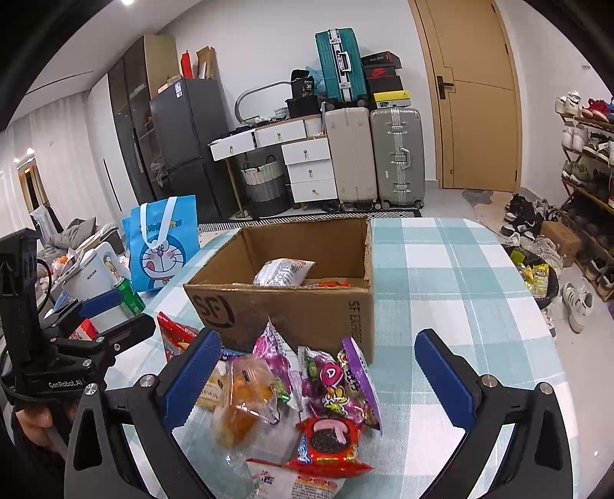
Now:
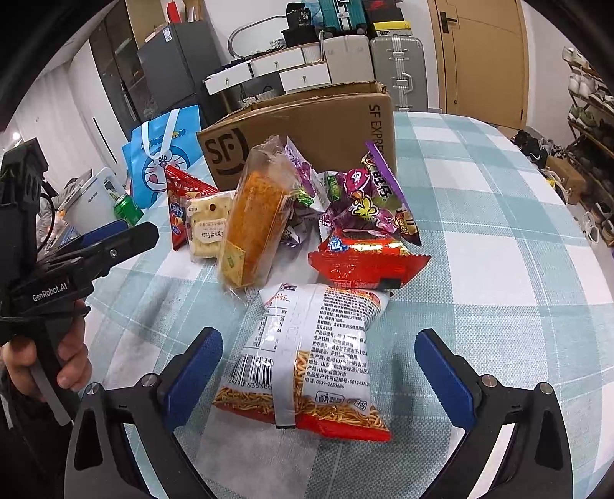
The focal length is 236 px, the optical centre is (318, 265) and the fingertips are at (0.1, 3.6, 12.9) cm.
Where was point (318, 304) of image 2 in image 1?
[287, 496]
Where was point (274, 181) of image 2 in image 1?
[257, 385]
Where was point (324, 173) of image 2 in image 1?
[305, 348]
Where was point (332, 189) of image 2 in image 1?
[311, 370]
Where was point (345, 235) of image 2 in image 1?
[314, 440]
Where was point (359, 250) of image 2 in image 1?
[320, 461]
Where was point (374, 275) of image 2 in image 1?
[333, 470]
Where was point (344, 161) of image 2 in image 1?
[323, 339]
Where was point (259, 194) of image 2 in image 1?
[244, 397]
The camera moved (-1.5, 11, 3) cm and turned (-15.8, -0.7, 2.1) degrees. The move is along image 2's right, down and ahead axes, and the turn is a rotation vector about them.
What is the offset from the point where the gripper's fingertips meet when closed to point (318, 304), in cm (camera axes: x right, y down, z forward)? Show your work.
In image 1: (287, 496)
Lens distortion: too large to triangulate
Depth ~ 11.5 cm
Right of the camera = (x - centre x) * depth / focal length = (318 - 318) * 11.5 / 236 = 0.0 cm
Down from the camera = (y - centre y) * depth / focal length = (304 - 265) * 11.5 / 236 = 1.9 cm
From the fingertips = (right, down, depth) - fingertips = (0.0, 1.9, 11.5) - (0.1, 3.6, 12.9) = (-0.1, -1.7, -1.4) cm
Between the fingers? no
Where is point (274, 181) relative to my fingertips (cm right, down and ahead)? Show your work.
In image 1: (257, 385)
Lens distortion: too large to triangulate
Depth ~ 14.3 cm
Right of the camera ~ -2.8 cm
Down from the camera ~ -5.4 cm
From the fingertips = (right, down, depth) - fingertips = (-2.8, -5.4, 14.3) - (0.1, 3.6, 12.9) = (-2.9, -9.0, 1.4) cm
Between the fingers? no
